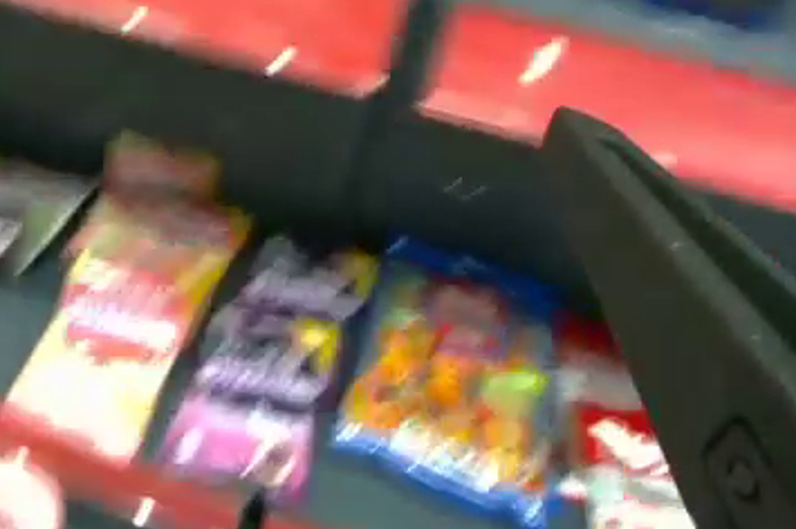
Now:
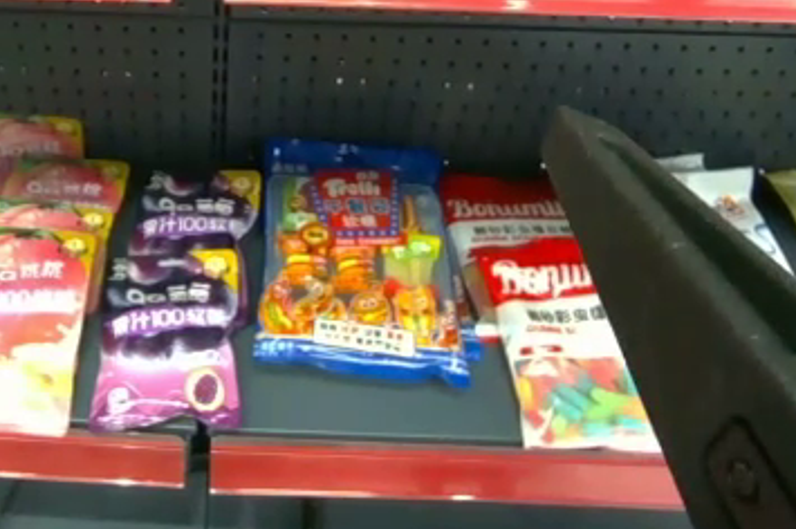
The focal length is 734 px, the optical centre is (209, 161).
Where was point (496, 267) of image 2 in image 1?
[599, 426]
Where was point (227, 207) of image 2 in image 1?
[338, 285]
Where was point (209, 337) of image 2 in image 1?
[291, 409]
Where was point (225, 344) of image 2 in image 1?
[305, 420]
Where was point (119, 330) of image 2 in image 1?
[208, 375]
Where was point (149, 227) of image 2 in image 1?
[259, 283]
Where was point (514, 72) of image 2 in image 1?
hidden
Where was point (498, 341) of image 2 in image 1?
[583, 504]
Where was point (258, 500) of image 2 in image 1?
out of view
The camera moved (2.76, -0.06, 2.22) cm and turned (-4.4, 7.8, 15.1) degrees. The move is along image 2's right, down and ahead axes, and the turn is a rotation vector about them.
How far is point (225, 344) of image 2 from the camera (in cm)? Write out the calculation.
In image 1: (305, 420)
Lens distortion: small
With the camera's turn undone = (305, 420) rotated by (4.4, -7.8, -15.1) degrees = (259, 336)
Shift in x = 259 - 225 = 34 px
Pixels from centre = 259 - 209 = 50 px
Depth = (focal length * move right - pixels from centre * move ahead) / shift = (734 * 2.76 - 50 * 2.22) / 34 = (2025.84 - 111) / 34 = 1914.84 / 34 = 56.3 cm
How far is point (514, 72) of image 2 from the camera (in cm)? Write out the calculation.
In image 1: hidden, so can't triangulate
Estimated depth: about 65.3 cm
